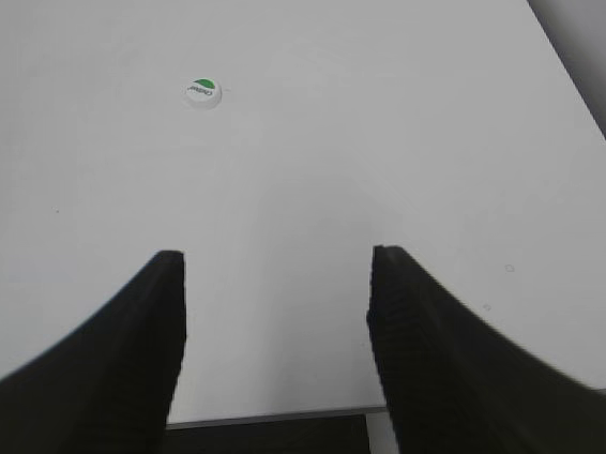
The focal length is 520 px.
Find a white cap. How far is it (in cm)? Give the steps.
Position in the image: (202, 92)
Endpoints: (184, 94), (221, 94)
Span in pixels = 221 - 184 = 37 px
Real span ≈ 3.3 cm
Distance = focal length * real span / span in pixels = 520 * 3.3 / 37 = 46.4 cm
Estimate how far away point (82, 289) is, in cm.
36.6
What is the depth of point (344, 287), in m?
0.370
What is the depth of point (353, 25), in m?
0.540
